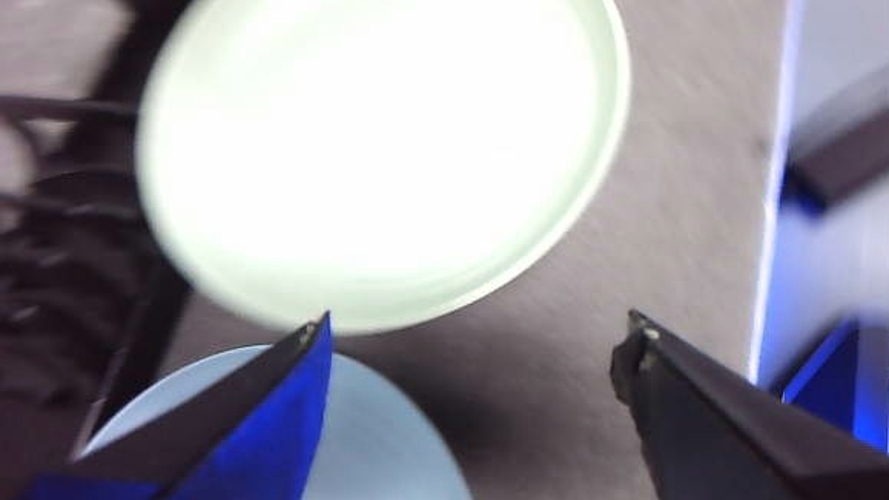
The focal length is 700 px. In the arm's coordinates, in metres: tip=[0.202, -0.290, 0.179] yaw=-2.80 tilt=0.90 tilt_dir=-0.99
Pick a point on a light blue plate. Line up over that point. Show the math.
Light blue plate: pixel (386, 497)
Going straight down, the gripper lands at: (607, 465)
Error right in the picture ~ -0.091 m
Error up in the picture ~ -0.008 m
Picture right, in the arm's axes = (cos(yaw), sin(yaw)) = (cos(-2.80), sin(-2.80)) = (-0.942, -0.335)
Picture up, in the arm's axes = (-sin(yaw), cos(yaw)) = (0.335, -0.942)
Move = error right * picture right + error up * picture up = -0.091 * (-0.942, -0.335) + (-0.008) * (0.335, -0.942) = (0.083, 0.038) m
Target = tip + move = (0.202, -0.290) + (0.083, 0.038) = (0.285, -0.252) m
Length of the move = sqrt(0.083**2 + 0.038**2) = 0.091 m
Already lined up (within 0.02 m)? 0.091 >= 0.02, so no
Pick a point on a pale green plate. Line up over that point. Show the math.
Pale green plate: pixel (383, 117)
Going straight down, the gripper lands at: (607, 465)
Error right in the picture ~ -0.074 m
Error up in the picture ~ 0.138 m
Picture right, in the arm's axes = (cos(yaw), sin(yaw)) = (cos(-2.80), sin(-2.80)) = (-0.942, -0.335)
Picture up, in the arm's axes = (-sin(yaw), cos(yaw)) = (0.335, -0.942)
Move = error right * picture right + error up * picture up = -0.074 * (-0.942, -0.335) + 0.138 * (0.335, -0.942) = (0.116, -0.105) m
Target = tip + move = (0.202, -0.290) + (0.116, -0.105) = (0.318, -0.395) m
Length of the move = sqrt(0.116**2 + (-0.105)**2) = 0.156 m
Already lined up (within 0.02 m)? 0.156 >= 0.02, so no
